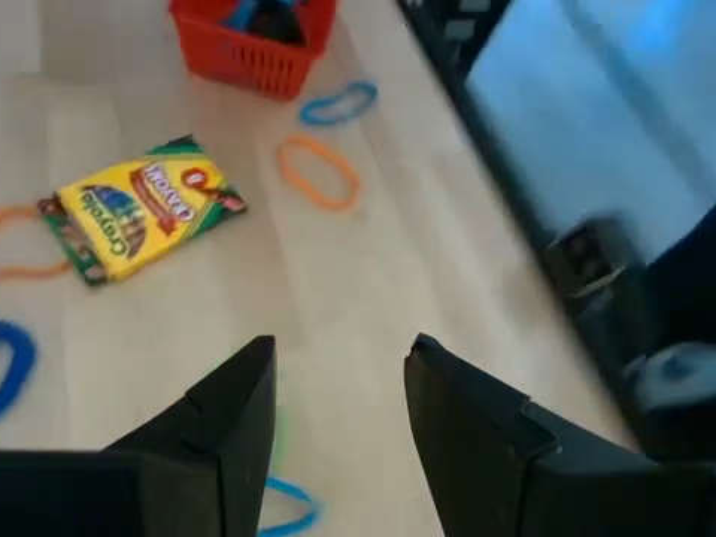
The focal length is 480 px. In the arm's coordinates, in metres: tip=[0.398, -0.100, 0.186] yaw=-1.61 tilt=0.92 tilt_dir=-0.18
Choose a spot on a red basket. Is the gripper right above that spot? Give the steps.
Red basket: pixel (236, 58)
Where the gripper would land: (255, 480)
Offset right in the image ≈ -0.031 m
Offset up in the image ≈ 0.274 m
Image right, in the arm's axes = (cos(yaw), sin(yaw)) = (cos(-1.61), sin(-1.61)) = (-0.039, -0.999)
Image up, in the arm's axes = (-sin(yaw), cos(yaw)) = (0.999, -0.039)
Move = offset right × image right + offset up × image up = -0.031 × (-0.039, -0.999) + 0.274 × (0.999, -0.039) = (0.275, 0.020) m
Target = tip + move = (0.398, -0.100) + (0.275, 0.020) = (0.673, -0.080) m
Length of the move = √(0.275² + 0.020²) = 0.276 m
Lined up (within 0.02 m)? 0.276 ≥ 0.02, so no
